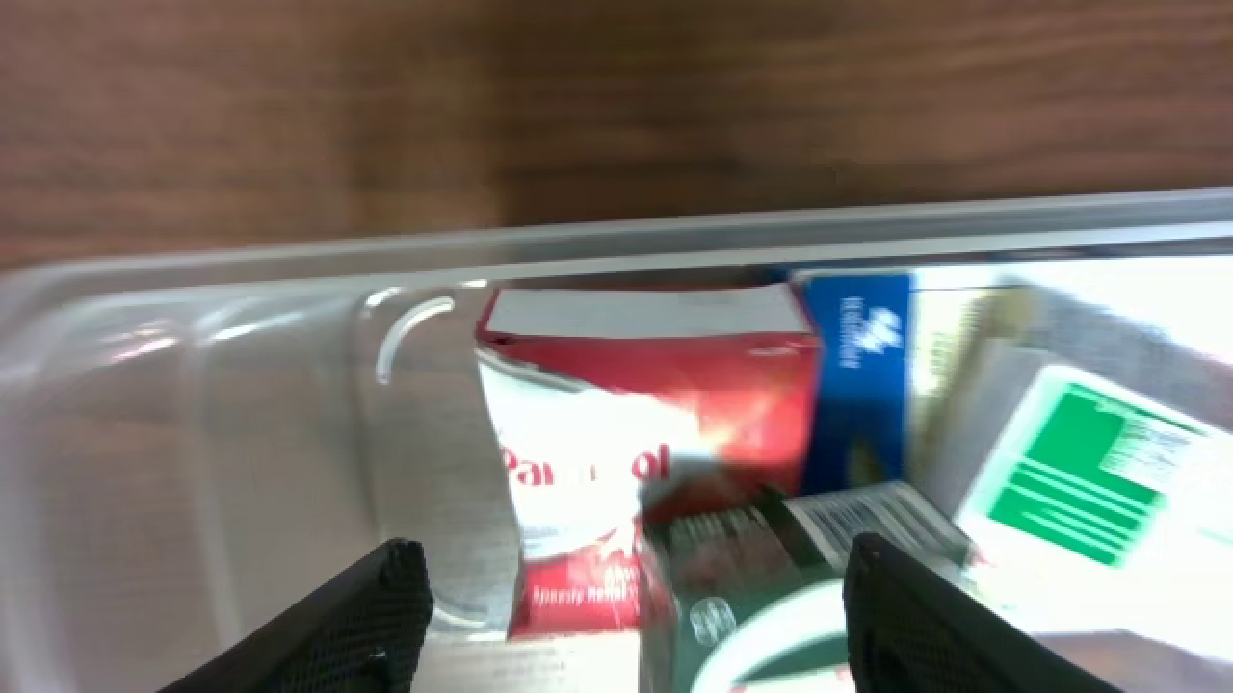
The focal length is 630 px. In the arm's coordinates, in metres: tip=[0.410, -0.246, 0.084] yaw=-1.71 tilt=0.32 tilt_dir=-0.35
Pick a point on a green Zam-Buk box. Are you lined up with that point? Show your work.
Green Zam-Buk box: at (742, 607)
Where the gripper would land: (605, 483)
Gap right in the picture ≈ 0.024 m
Gap up in the picture ≈ -0.016 m
Picture right, in the arm's axes = (cos(yaw), sin(yaw)) = (cos(-1.71), sin(-1.71)) = (-0.139, -0.990)
Picture up, in the arm's axes = (-sin(yaw), cos(yaw)) = (0.990, -0.139)
Move = gap right × picture right + gap up × picture up = 0.024 × (-0.139, -0.990) + (-0.016) × (0.990, -0.139) = (-0.019, -0.022) m
Goal = tip + move = (0.410, -0.246) + (-0.019, -0.022) = (0.391, -0.268) m
Distance to move = √((-0.019)² + (-0.022)²) = 0.029 m
Lined up (within 0.02 m)? 0.029 ≥ 0.02, so no
